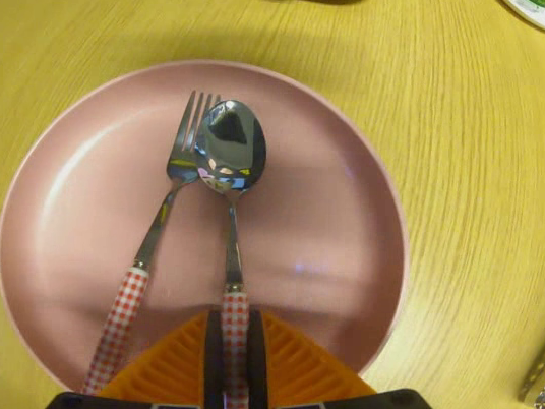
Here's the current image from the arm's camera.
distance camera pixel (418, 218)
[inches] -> roughly 6.6 inches
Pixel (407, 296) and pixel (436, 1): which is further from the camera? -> pixel (436, 1)
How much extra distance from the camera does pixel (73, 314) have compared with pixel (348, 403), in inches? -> roughly 2.9 inches
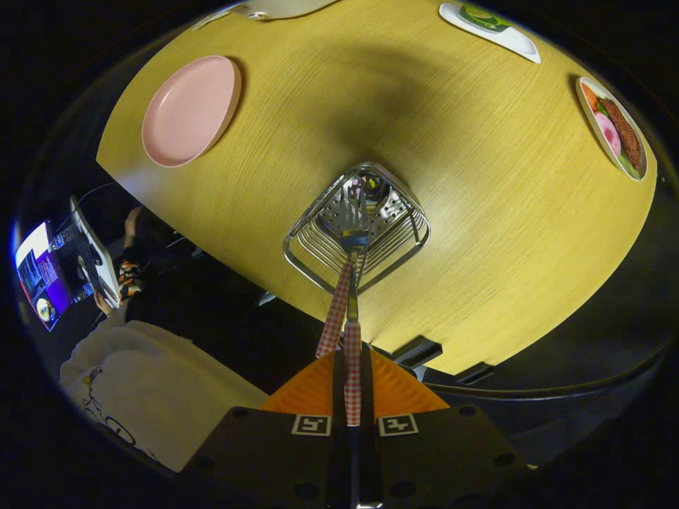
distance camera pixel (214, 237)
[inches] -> roughly 12.3 inches
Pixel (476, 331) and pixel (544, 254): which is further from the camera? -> pixel (476, 331)
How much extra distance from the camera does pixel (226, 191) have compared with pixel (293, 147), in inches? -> roughly 1.8 inches
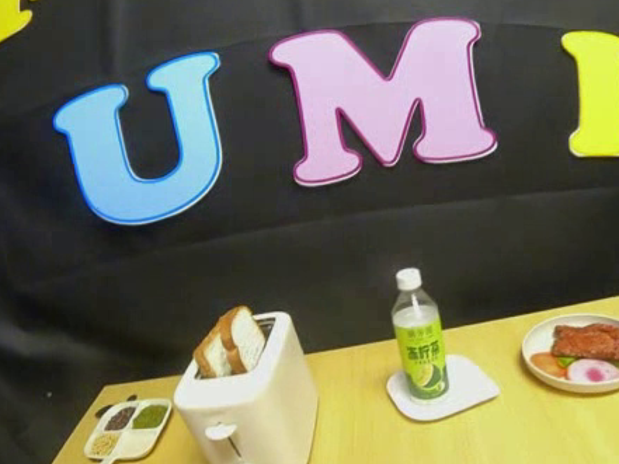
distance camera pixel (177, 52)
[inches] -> roughly 29.0 inches
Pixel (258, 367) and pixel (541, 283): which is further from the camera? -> pixel (541, 283)
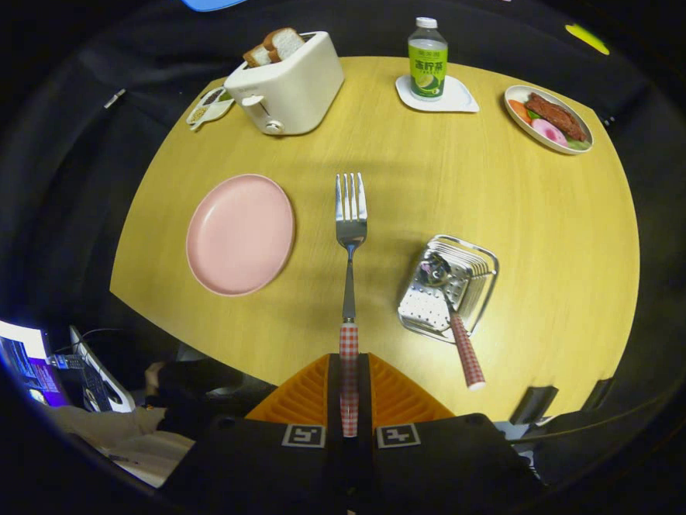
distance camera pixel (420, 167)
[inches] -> roughly 13.3 inches
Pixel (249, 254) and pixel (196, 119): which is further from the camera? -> pixel (196, 119)
